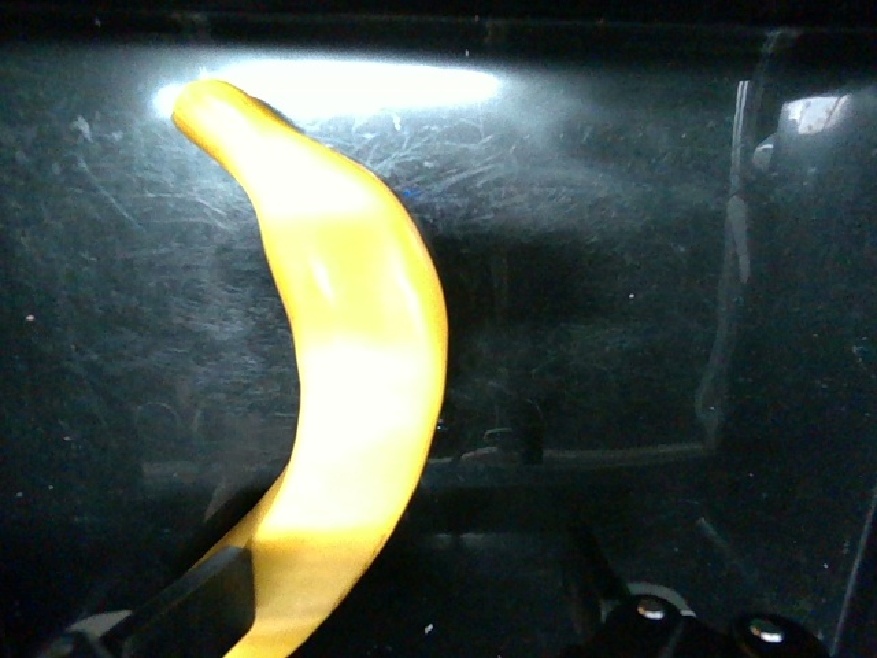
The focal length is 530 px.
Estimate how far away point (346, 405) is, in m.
0.132
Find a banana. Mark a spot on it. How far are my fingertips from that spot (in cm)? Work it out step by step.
Where the fingertips would meet: pixel (409, 535), depth ≈ 16.4 cm
Banana: pixel (350, 398), depth ≈ 13.1 cm
Forward = object depth - fingertip depth = 13.1 - 16.4 = -3.3 cm
Right of the fingertips ≈ -1.3 cm
Down from the fingertips ≈ -4.7 cm
Distance = √(forward² + right² + down²) = √((-3.3)² + (-1.3)² + (-4.7)²) = 5.9 cm
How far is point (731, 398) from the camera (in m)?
0.165
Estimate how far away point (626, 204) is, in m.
0.147
